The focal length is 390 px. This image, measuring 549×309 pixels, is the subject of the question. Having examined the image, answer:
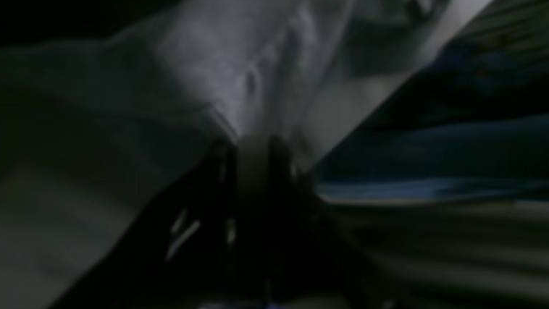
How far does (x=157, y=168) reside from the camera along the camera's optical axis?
6.05 inches

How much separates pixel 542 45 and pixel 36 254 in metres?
0.943

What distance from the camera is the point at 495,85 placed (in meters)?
0.928

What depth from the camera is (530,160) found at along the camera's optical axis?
970 millimetres

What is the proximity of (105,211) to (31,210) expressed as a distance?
0.025m

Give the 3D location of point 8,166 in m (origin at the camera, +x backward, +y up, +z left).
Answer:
(-0.124, -0.004, 0.088)

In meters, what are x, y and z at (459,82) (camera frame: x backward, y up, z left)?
(-0.964, 0.165, -0.429)

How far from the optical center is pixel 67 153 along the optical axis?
5.32 inches

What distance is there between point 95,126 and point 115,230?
1.56 inches

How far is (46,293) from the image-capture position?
0.427ft

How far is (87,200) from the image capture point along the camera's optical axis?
14.0cm

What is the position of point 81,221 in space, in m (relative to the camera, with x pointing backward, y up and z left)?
(-0.138, -0.025, 0.071)

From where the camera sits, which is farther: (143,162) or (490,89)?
(490,89)

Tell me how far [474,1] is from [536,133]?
72.9 centimetres

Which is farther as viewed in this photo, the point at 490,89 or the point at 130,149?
the point at 490,89

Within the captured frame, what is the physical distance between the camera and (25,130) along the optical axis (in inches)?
5.00

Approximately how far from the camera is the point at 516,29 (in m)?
0.811

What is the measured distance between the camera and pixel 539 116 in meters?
0.941

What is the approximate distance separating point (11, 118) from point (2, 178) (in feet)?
0.066

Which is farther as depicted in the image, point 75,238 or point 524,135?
point 524,135

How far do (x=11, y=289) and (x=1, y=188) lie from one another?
0.113 feet
